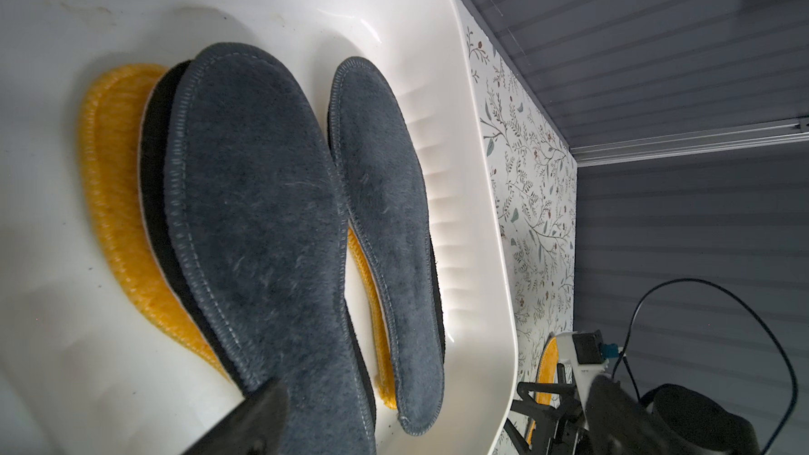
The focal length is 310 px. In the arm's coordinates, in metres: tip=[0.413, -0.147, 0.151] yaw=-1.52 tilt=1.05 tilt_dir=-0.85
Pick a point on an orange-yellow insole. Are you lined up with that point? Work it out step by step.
Orange-yellow insole: at (113, 106)
Spot straight below the gripper: (282, 341)
Gap right in the image ≈ -0.062 m
Gap up in the image ≈ 0.097 m
Image right, in the arm's axes = (cos(yaw), sin(yaw)) = (cos(-1.52), sin(-1.52)) = (0.051, -0.999)
Image up, in the arm's axes = (-sin(yaw), cos(yaw)) = (0.999, 0.051)
Move = gap right × image right + gap up × image up = -0.062 × (0.051, -0.999) + 0.097 × (0.999, 0.051) = (0.094, 0.067) m
New position = tip + move = (0.413, -0.147) + (0.094, 0.067) = (0.507, -0.080) m
Distance to move = √(0.094² + 0.067²) = 0.115 m
Lined up (within 0.02 m)? 0.115 ≥ 0.02, so no
